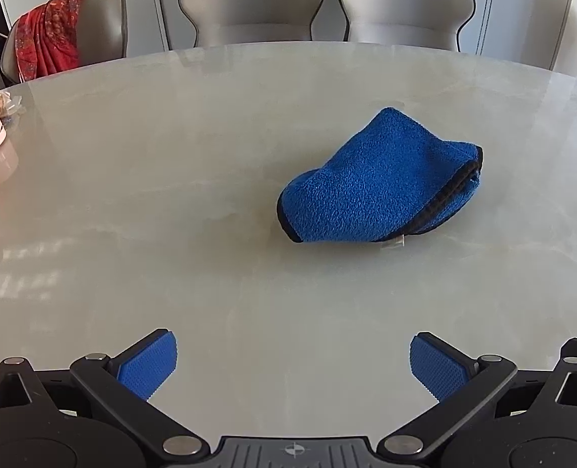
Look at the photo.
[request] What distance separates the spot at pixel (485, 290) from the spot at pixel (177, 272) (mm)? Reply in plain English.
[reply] Between the spot at pixel (485, 290) and the spot at pixel (177, 272), the distance is 260 mm.
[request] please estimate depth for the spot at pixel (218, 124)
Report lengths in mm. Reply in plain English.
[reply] From the viewpoint of this photo, the spot at pixel (218, 124) is 448 mm away.
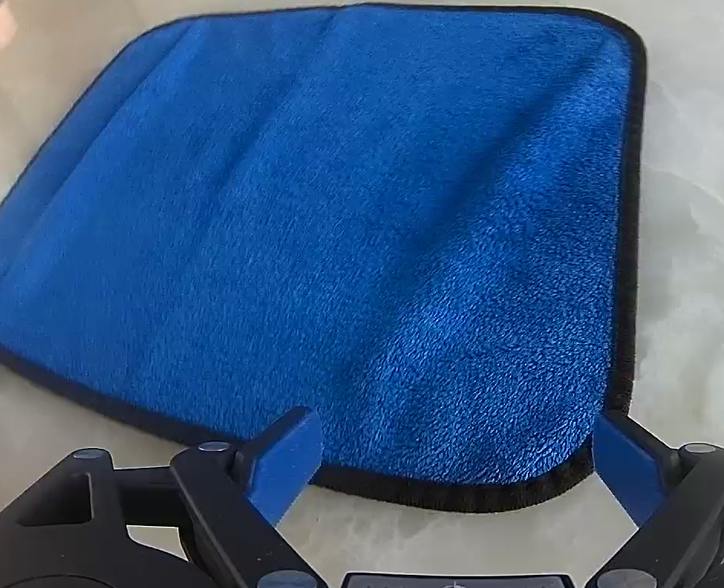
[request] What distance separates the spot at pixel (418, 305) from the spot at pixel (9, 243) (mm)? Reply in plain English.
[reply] Between the spot at pixel (418, 305) and the spot at pixel (9, 243), the distance is 233 mm.
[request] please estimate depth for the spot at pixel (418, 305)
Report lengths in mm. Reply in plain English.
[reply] From the viewpoint of this photo, the spot at pixel (418, 305) is 198 mm away.
